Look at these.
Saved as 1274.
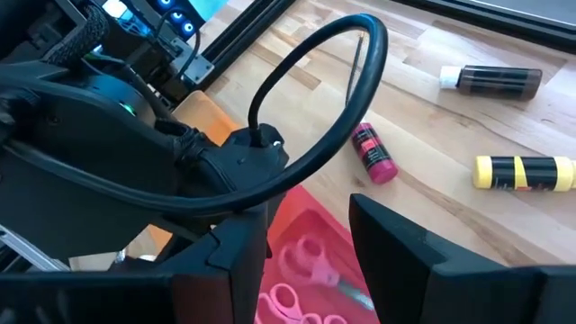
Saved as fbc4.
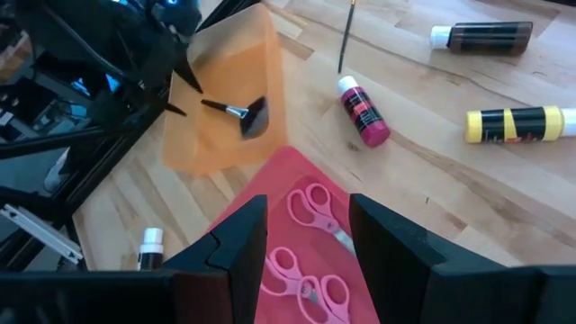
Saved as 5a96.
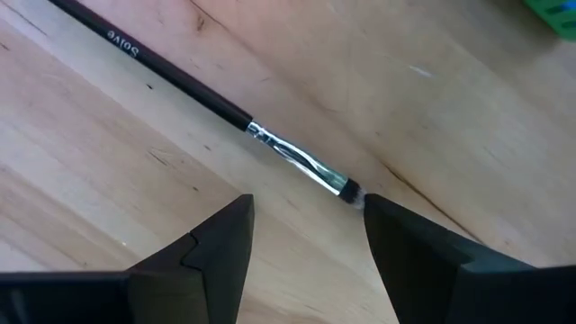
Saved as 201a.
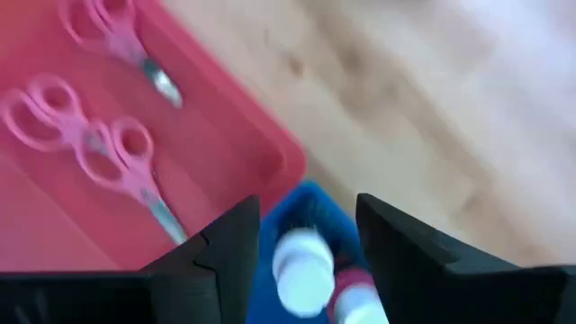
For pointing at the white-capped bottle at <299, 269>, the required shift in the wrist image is down.
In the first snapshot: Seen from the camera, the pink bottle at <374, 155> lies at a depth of 13.7 inches.
